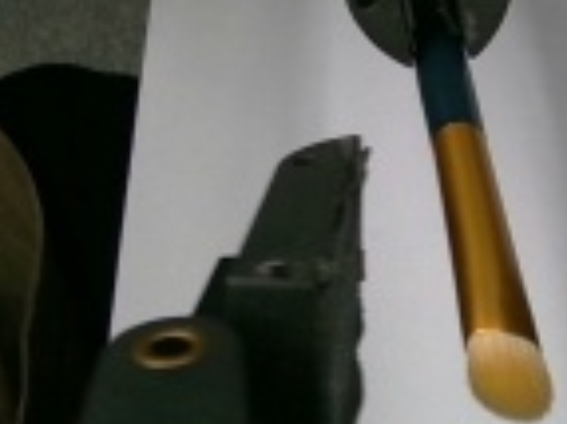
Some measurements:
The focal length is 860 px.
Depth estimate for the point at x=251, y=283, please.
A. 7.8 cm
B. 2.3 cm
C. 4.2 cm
A

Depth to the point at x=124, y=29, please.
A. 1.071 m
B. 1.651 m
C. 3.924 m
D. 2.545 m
A

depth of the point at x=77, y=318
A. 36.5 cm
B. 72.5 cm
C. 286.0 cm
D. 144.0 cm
A

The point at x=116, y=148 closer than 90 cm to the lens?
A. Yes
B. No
A

